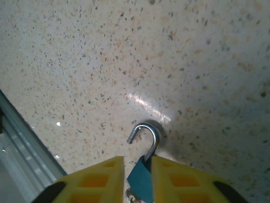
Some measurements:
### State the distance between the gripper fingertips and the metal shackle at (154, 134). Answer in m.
0.022m.

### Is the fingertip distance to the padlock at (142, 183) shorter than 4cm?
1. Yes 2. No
1. Yes

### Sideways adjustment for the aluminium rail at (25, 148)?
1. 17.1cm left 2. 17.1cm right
1. 17.1cm left

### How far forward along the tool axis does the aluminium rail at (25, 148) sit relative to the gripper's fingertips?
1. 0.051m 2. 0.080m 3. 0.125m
3. 0.125m

